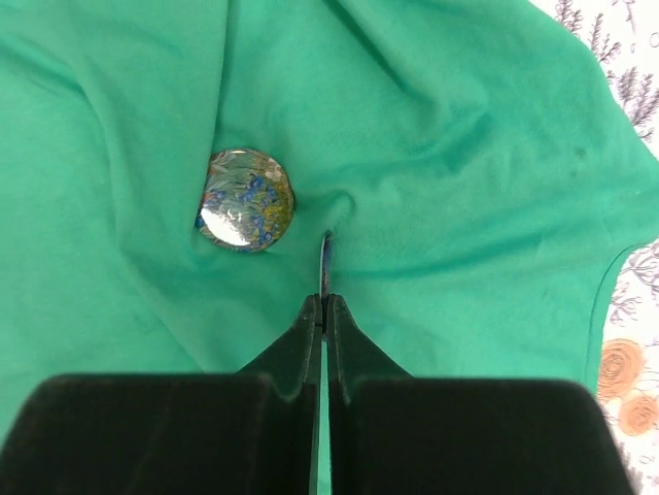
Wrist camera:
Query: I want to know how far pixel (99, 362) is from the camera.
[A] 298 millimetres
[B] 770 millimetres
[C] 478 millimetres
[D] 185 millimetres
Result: D
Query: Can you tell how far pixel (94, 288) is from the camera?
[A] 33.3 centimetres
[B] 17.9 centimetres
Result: B
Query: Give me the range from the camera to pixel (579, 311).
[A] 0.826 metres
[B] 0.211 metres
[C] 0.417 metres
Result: B
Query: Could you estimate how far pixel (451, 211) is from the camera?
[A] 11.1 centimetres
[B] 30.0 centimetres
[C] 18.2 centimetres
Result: C
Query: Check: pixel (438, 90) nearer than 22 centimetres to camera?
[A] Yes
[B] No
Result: A
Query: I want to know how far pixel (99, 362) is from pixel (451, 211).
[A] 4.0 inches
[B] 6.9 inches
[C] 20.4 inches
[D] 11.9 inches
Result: B
